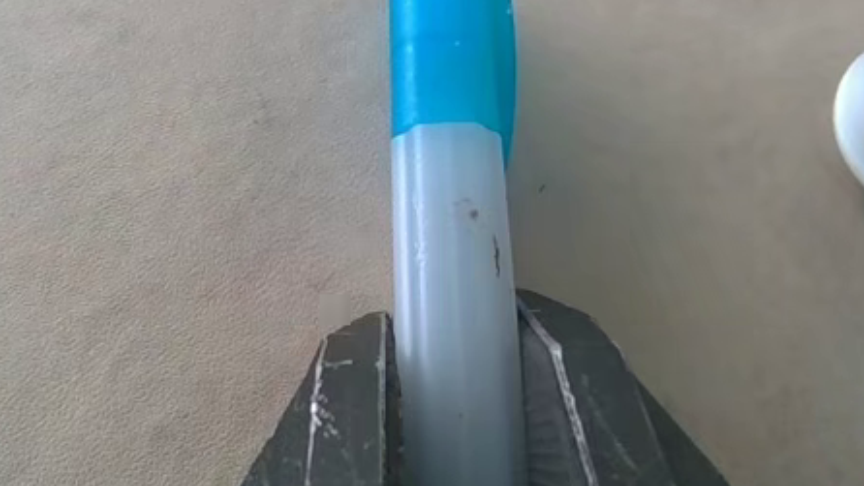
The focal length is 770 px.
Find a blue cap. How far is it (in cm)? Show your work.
Pixel: (452, 28)
Endpoints: (389, 14), (509, 11)
Size in pixels = √((509 − 389)² + (14 − 11)²) = 120 px
Real size ≈ 1.7 cm
Depth = focal length × real size ÷ size in pixels = 770 × 1.7 ÷ 120 = 10.9 cm
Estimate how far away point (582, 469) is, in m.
0.064
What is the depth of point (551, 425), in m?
0.073
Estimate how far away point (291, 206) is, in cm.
11.4
